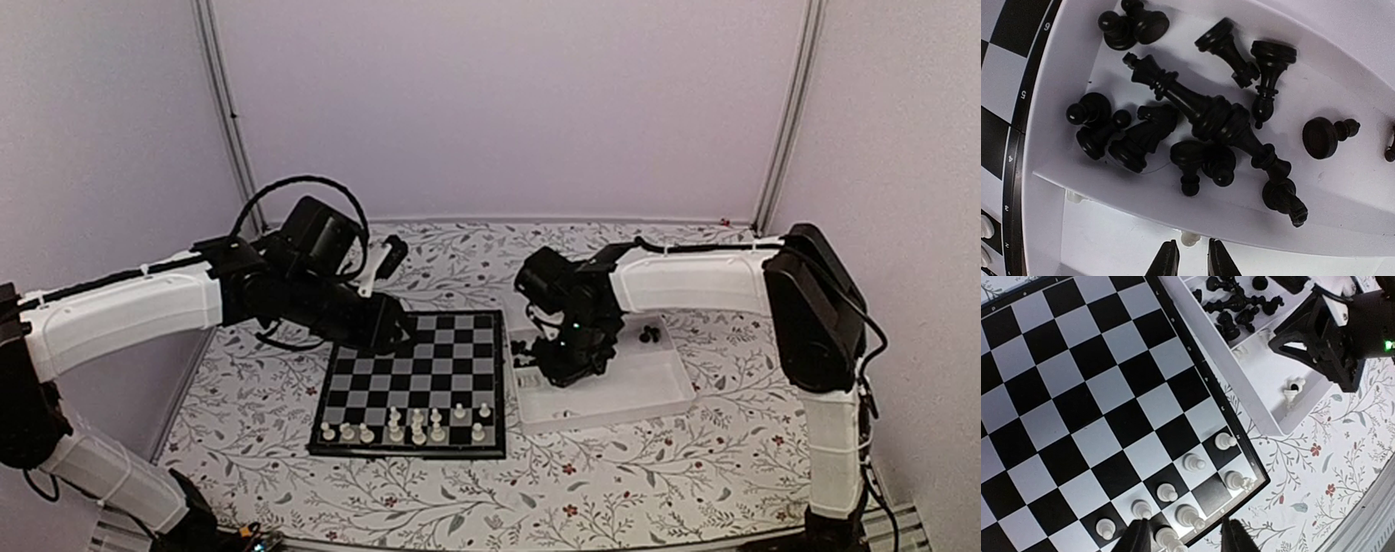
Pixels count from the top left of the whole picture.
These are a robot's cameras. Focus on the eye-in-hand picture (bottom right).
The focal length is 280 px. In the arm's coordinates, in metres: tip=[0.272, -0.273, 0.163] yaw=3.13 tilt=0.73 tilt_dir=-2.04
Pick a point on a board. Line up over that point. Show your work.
Board: pixel (1046, 400)
Where the gripper would land: (1124, 482)
Error right in the picture ≈ -0.066 m
Error up in the picture ≈ 0.064 m
Picture right, in the arm's axes = (cos(yaw), sin(yaw)) = (cos(3.13), sin(3.13)) = (-1.000, 0.012)
Picture up, in the arm's axes = (-sin(yaw), cos(yaw)) = (-0.012, -1.000)
Move = error right · picture right + error up · picture up = -0.066 · (-1.000, 0.012) + 0.064 · (-0.012, -1.000) = (0.065, -0.065) m
Target = tip + move = (0.272, -0.273) + (0.065, -0.065) = (0.337, -0.338) m
Distance to move = √(0.065² + (-0.065)²) = 0.092 m
Lined up before the move (within 0.02 m)? 0.092 ≥ 0.02, so no
